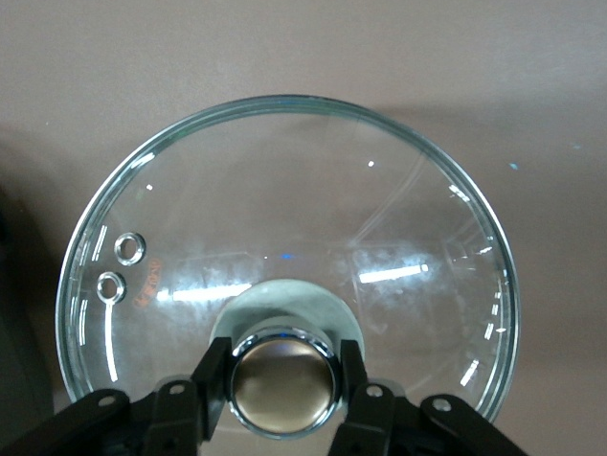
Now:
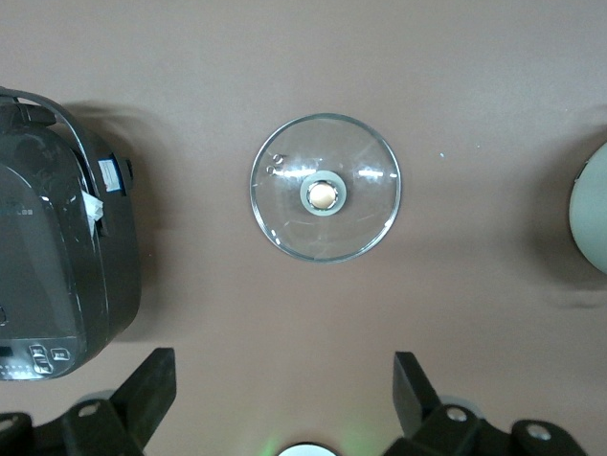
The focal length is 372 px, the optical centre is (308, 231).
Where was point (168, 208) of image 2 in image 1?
hidden
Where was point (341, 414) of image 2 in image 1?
out of view
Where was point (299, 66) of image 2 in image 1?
[258, 29]
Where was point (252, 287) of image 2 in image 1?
hidden
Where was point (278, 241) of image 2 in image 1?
hidden
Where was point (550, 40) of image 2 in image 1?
out of view
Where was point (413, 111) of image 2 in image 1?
[462, 94]
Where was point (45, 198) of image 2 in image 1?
out of view
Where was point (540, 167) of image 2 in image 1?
out of view
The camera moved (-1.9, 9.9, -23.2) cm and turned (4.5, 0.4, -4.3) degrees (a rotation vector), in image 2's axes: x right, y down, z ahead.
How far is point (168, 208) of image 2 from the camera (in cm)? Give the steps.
In image 1: hidden, so can't triangulate
Estimated depth ≈ 62.1 cm
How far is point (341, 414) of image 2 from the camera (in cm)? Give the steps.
In image 1: out of view, so can't triangulate
Estimated depth ≈ 69.1 cm
